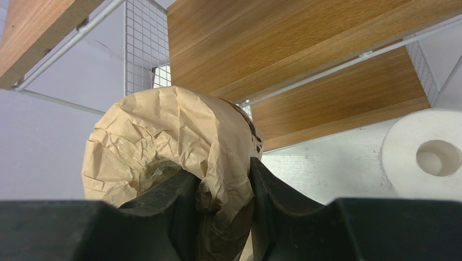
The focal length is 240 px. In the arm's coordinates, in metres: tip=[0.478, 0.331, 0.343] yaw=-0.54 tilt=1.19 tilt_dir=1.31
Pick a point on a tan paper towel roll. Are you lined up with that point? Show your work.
Tan paper towel roll: at (422, 141)
Spot straight below the gripper: (224, 159)
Gap right in the picture ≈ 0.123 m
Gap up in the picture ≈ 0.032 m
Picture right, in the arm's axes = (cos(yaw), sin(yaw)) = (cos(-0.54), sin(-0.54)) = (0.858, -0.514)
Picture up, in the arm's axes = (-sin(yaw), cos(yaw)) = (0.514, 0.858)
Move = gap right × picture right + gap up × picture up = 0.123 × (0.858, -0.514) + 0.032 × (0.514, 0.858) = (0.122, -0.036) m
New position = tip + move = (0.478, 0.331) + (0.122, -0.036) = (0.600, 0.295) m
Length of the move = √(0.122² + (-0.036)²) = 0.127 m
Lined up (within 0.02 m)? 0.127 ≥ 0.02, so no
